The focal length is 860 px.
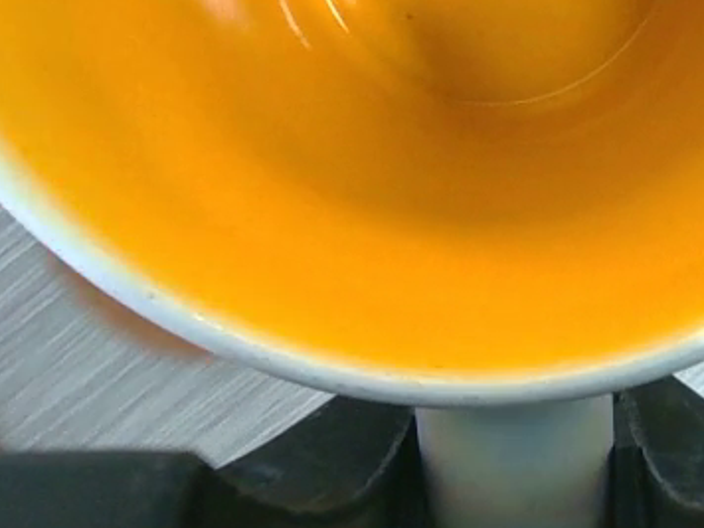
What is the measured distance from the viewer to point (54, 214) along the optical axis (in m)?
0.066

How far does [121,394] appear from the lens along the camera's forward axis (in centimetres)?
33.0

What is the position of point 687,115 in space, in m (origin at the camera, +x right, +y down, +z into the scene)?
(0.038, -0.017, 0.092)

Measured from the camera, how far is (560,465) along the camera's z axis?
85mm

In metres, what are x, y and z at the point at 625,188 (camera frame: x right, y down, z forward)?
(0.029, -0.008, 0.088)

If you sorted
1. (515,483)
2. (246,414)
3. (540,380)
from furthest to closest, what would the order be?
1. (246,414)
2. (515,483)
3. (540,380)

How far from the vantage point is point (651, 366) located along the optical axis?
66 millimetres

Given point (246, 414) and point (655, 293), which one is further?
point (246, 414)

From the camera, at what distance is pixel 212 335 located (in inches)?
2.63

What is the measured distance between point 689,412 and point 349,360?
0.042m

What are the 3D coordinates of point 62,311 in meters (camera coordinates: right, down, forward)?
(-0.099, 0.016, 0.328)

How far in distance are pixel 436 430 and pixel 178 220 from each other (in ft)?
0.108

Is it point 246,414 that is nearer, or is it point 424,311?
point 424,311

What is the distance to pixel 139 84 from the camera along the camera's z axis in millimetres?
85

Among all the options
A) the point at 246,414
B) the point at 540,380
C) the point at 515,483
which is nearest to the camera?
the point at 540,380

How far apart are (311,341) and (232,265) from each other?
10 millimetres

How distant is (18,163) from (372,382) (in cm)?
3.0

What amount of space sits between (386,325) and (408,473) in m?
0.024

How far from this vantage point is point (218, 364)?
12.68 inches

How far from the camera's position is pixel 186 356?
0.323 m

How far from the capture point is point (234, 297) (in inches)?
2.72

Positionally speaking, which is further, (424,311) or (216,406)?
(216,406)

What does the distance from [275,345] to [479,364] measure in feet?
0.051
